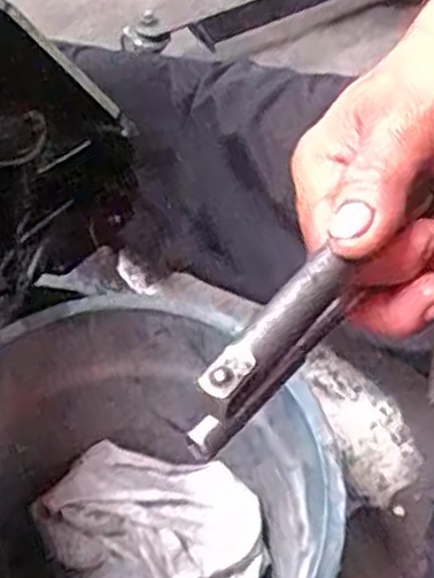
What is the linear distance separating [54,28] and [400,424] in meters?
0.746

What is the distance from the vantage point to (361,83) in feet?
1.048

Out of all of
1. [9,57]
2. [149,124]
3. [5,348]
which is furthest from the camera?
[149,124]

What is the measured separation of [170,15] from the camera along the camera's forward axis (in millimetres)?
1061

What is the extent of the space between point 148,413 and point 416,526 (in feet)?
0.845

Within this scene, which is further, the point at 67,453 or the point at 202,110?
the point at 202,110

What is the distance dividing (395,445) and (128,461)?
0.254 meters

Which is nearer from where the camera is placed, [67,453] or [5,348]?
[5,348]

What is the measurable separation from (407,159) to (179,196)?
50.7 centimetres

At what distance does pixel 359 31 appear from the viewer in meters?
1.205

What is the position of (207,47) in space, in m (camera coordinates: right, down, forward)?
(-0.014, -0.326, 1.097)

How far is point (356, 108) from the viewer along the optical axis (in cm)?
31.0

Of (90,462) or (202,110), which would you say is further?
(202,110)

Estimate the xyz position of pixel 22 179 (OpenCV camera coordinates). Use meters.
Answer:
(-0.156, -0.088, 0.670)

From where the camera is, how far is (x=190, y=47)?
1.083 m

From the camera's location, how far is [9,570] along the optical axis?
65.5 cm

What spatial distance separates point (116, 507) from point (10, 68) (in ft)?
1.124

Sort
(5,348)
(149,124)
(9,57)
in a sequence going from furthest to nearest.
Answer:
(149,124) → (9,57) → (5,348)

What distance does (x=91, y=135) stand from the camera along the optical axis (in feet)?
2.291

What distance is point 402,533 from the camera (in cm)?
75.1

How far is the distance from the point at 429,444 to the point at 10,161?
0.451 m

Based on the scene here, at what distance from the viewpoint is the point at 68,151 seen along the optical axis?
69.0cm

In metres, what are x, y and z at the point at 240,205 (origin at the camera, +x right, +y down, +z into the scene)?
(0.021, -0.076, 0.759)
